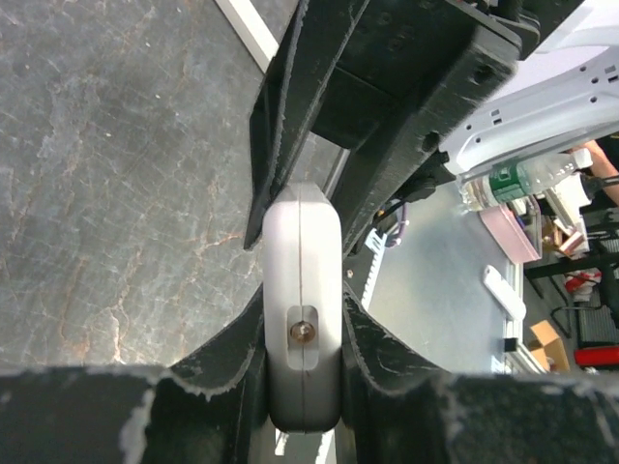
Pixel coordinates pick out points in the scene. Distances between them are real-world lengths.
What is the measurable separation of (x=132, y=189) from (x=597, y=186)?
4.628 feet

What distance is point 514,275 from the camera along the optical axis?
3.153 feet

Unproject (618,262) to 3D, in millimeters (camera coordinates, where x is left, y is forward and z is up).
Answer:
(-2447, 3263, -242)

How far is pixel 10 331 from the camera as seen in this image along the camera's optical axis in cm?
27.8

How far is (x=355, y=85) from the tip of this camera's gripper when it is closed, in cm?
9.9

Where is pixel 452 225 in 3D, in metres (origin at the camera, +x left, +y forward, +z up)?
(-0.274, 0.801, 0.012)

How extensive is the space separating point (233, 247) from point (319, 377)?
348mm

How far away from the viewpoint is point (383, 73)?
183 mm

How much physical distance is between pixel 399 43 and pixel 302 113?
1.91 inches

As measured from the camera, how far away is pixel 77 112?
1.150ft

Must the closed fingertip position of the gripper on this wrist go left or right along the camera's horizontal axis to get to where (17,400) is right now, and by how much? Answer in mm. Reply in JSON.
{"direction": "left", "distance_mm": 22}

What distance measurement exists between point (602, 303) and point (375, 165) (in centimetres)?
414.5

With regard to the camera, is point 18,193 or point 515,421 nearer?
point 515,421

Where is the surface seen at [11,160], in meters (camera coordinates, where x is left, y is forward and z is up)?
(0.220, 0.306, 0.052)

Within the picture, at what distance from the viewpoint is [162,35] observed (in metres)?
0.436

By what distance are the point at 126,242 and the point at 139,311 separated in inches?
2.34

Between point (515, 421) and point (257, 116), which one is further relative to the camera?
point (257, 116)

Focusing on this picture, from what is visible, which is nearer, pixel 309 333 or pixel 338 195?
pixel 309 333

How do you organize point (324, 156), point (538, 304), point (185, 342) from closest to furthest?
1. point (185, 342)
2. point (324, 156)
3. point (538, 304)

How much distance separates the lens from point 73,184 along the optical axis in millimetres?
332

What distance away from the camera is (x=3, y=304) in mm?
280

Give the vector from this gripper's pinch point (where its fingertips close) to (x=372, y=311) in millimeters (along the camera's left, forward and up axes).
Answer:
(-85, 404, -87)

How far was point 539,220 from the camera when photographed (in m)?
1.017

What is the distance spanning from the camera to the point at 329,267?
8.6cm

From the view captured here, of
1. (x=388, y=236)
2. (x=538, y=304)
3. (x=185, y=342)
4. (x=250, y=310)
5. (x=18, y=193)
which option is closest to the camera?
(x=250, y=310)

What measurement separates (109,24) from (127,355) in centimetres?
30.5

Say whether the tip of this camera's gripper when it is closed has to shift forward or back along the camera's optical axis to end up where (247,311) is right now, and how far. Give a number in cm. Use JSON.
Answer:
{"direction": "back", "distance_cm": 4.0}
